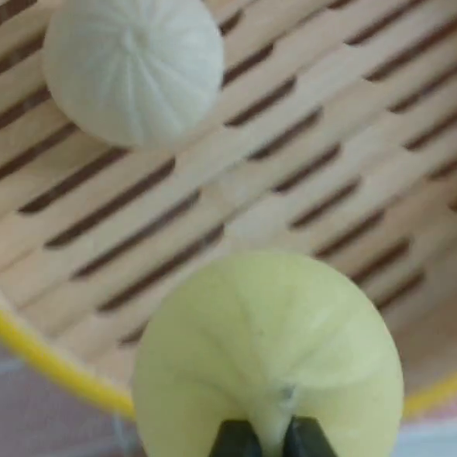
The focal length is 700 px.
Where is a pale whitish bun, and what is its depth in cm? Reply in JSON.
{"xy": [133, 70], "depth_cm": 20.6}
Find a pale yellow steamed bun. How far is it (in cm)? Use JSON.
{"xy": [266, 341], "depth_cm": 12.3}
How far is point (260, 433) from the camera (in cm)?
11.8
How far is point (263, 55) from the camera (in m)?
0.228
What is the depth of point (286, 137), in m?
0.233
